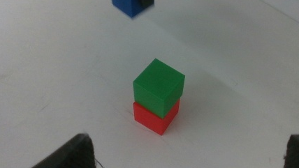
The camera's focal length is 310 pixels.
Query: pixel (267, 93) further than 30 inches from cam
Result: Nope.
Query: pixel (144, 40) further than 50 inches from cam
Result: Nope.
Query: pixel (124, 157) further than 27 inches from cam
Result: Nope.
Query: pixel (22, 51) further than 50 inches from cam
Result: Nope.
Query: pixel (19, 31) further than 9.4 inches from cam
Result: Yep.
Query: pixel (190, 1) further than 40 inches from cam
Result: Nope.
